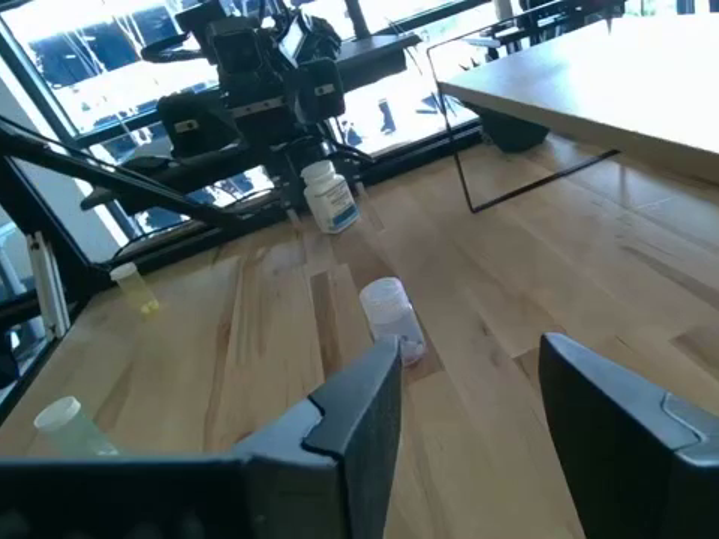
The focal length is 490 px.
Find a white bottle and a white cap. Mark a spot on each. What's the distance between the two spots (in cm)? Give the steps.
White bottle: at (327, 193), depth ≈ 58.4 cm
White cap: at (57, 413), depth ≈ 32.9 cm
Difference in the image plane ≈ 23.0 cm
Depth difference = 58.4 − 32.9 = 25.5 cm
Straight-line distance = √(difference in the image plane² + depth difference²) = √(23.0² + 25.5²) = 34.3 cm
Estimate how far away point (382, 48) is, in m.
1.070
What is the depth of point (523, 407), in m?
0.300
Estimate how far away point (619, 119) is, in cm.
24.4
